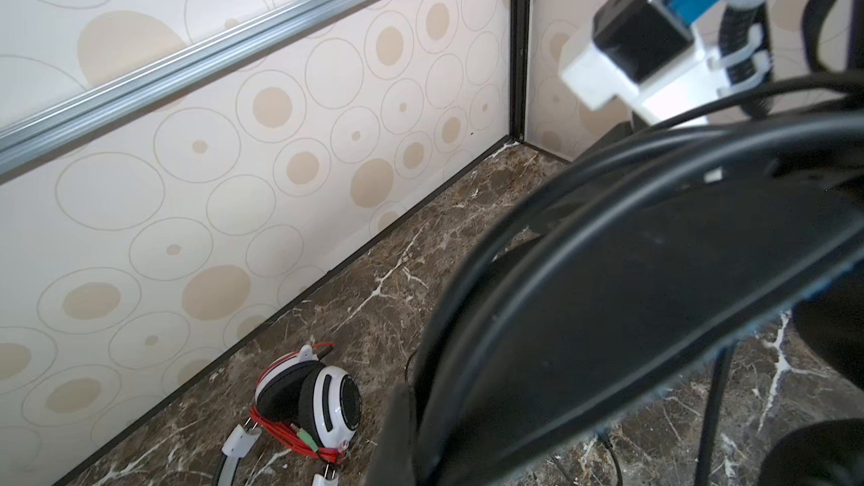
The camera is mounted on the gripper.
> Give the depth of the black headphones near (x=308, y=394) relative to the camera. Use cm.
43.9 cm
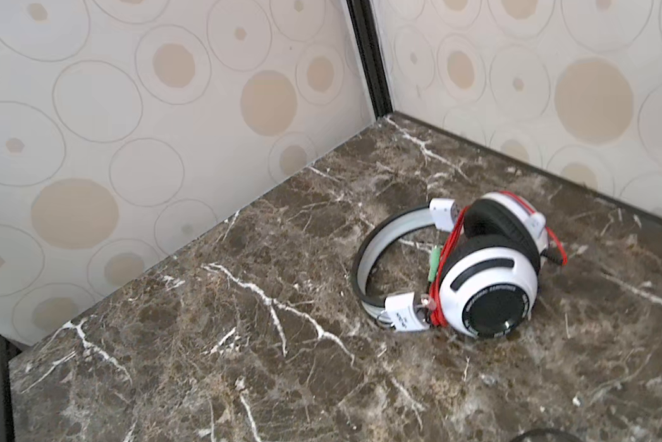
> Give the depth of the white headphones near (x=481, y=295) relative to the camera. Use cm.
39.1 cm
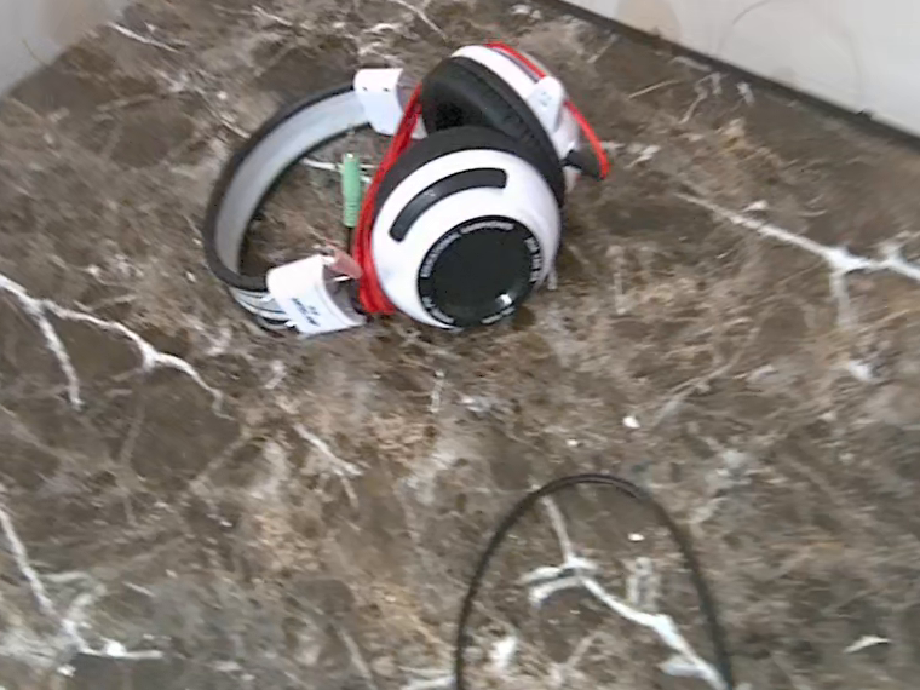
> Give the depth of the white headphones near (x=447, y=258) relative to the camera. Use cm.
39.2 cm
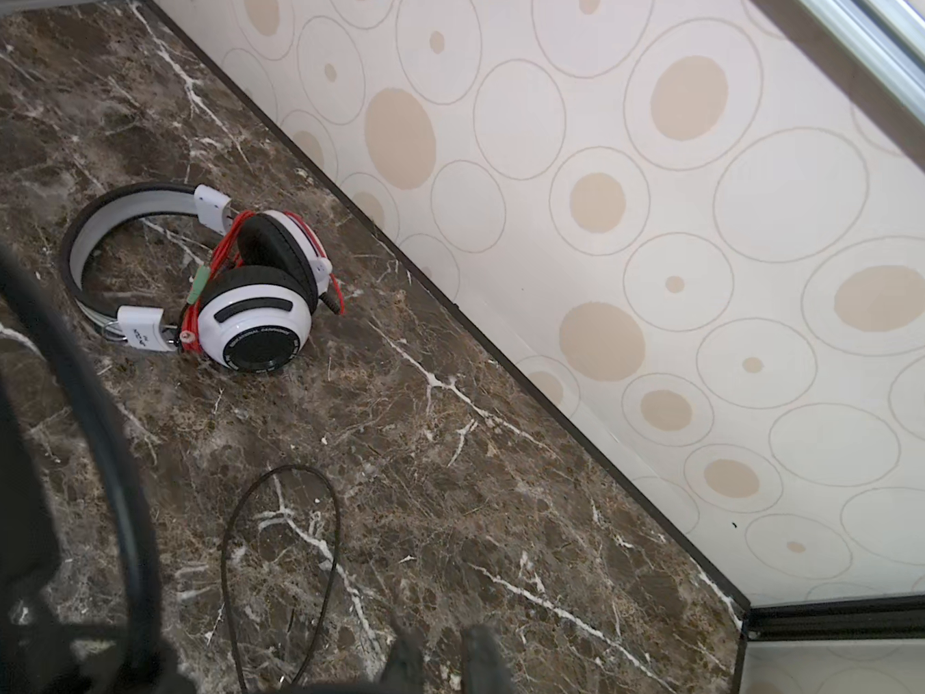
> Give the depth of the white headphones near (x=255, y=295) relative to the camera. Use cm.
38.4 cm
